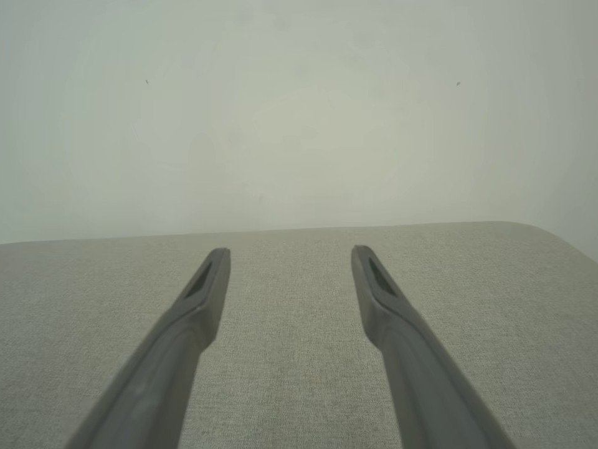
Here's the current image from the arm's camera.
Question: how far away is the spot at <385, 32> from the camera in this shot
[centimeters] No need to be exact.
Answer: 53 centimeters

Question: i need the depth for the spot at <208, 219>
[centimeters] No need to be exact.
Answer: 70 centimeters

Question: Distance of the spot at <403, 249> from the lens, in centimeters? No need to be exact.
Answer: 41 centimeters

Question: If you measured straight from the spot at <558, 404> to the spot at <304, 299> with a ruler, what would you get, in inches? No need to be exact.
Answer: 9 inches

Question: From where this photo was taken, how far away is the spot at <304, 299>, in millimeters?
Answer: 327 millimeters

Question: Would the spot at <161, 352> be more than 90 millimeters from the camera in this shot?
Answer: No

